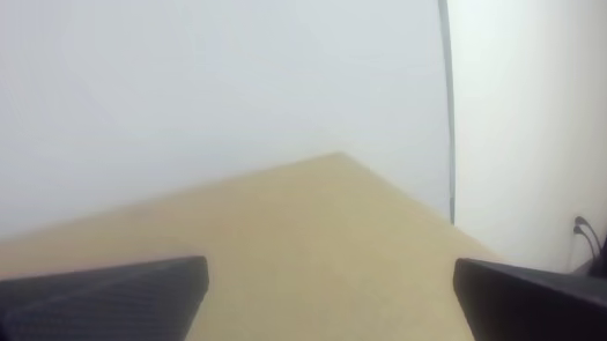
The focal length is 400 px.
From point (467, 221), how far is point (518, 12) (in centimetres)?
52.1

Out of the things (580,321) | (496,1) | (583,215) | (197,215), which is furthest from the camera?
(583,215)

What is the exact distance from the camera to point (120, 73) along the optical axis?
57.3 cm

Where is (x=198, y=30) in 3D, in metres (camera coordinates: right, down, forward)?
(-0.171, -0.222, 0.593)

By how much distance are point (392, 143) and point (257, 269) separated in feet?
1.617

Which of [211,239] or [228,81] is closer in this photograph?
[211,239]

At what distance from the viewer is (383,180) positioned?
48.0 centimetres

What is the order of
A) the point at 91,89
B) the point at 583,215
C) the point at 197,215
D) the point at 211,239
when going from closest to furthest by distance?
the point at 211,239 → the point at 197,215 → the point at 91,89 → the point at 583,215

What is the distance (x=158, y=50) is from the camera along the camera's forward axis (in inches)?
22.93

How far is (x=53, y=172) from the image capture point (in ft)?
1.899

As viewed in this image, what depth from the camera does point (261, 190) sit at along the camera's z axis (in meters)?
0.516

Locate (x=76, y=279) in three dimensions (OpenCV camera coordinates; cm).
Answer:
(-4.3, 2.0, 6.4)

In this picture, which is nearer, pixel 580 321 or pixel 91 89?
pixel 580 321

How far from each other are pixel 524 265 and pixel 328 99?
2.698ft

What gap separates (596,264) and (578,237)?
22.1 centimetres

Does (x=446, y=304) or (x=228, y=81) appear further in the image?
(x=228, y=81)

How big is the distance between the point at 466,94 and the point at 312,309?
66.4 centimetres

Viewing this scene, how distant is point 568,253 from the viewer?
112.4 cm

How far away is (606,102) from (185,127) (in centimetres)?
120.5

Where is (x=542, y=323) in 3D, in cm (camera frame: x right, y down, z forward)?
(4.5, 3.0, 6.2)

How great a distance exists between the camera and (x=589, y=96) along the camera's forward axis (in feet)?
3.070

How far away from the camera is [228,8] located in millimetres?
597

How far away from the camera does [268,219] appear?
0.436 meters
